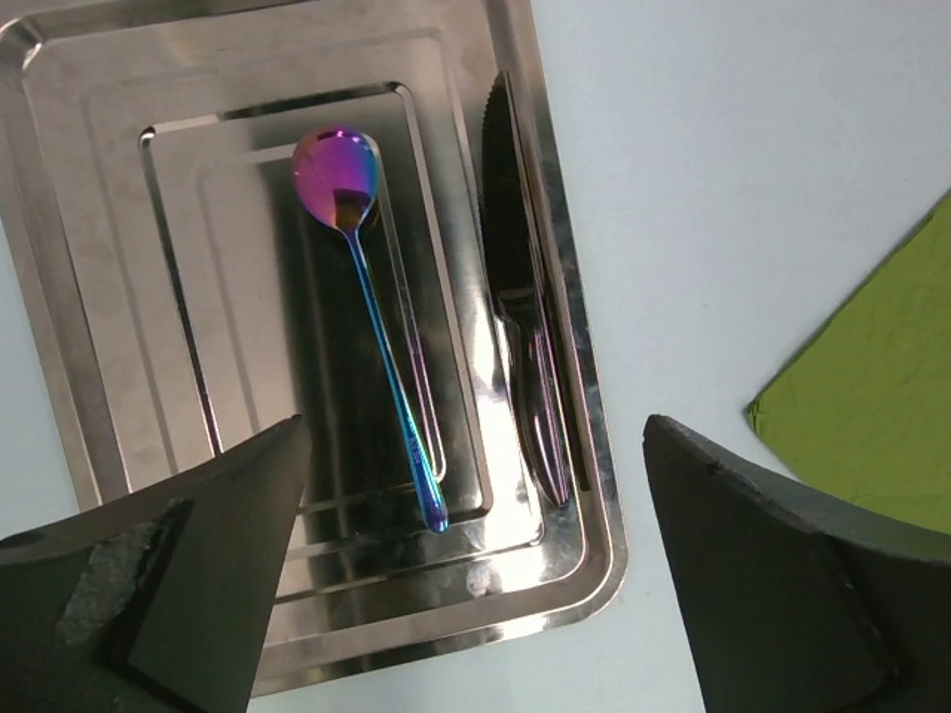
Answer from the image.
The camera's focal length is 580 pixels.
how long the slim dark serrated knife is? 0.201 meters.
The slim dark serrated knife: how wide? 0.024 meters.
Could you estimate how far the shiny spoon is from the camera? 0.271 meters.
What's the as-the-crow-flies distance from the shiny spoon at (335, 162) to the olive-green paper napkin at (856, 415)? 0.301 meters.
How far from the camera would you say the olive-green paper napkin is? 0.312 meters.
